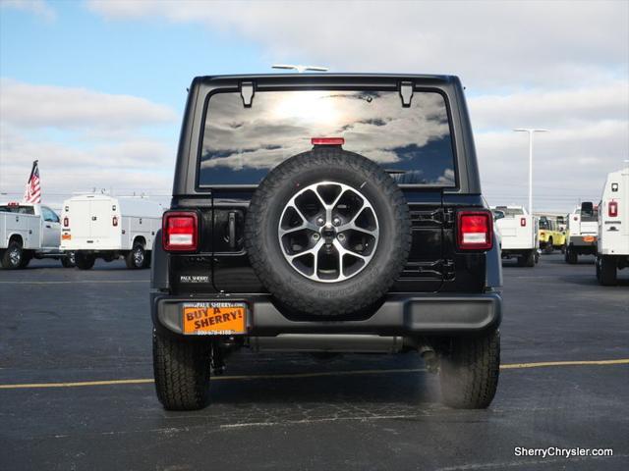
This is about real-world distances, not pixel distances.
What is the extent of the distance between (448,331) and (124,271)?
23.0 meters

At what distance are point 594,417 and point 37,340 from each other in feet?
20.7

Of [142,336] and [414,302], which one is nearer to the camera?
[414,302]

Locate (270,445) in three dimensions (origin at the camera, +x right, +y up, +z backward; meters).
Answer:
(-0.23, -1.13, -4.69)

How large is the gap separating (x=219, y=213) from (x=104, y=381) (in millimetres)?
2470

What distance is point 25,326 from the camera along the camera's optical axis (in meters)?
11.1

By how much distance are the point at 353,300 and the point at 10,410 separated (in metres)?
2.59

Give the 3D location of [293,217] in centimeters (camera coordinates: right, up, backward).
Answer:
(-11, 10, -470)

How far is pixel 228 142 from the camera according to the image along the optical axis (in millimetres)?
5238

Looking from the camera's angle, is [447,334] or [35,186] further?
[35,186]

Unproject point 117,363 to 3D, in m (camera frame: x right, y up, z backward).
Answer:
(-1.77, -1.15, -7.85)

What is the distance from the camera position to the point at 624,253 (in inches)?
705

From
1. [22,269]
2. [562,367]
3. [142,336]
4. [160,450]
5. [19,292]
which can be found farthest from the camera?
[22,269]

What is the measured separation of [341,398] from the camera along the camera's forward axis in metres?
6.04

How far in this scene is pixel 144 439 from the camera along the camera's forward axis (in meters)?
4.86

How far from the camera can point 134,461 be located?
438 centimetres

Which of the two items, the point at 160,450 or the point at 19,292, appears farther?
the point at 19,292

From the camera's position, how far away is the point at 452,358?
553cm

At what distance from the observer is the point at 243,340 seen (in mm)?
5262

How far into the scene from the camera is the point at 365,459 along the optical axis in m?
4.41

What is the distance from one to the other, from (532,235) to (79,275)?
1423 centimetres

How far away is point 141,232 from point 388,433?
77.5ft

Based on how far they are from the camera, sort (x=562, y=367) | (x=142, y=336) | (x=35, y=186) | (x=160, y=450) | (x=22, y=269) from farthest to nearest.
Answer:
(x=35, y=186), (x=22, y=269), (x=142, y=336), (x=562, y=367), (x=160, y=450)
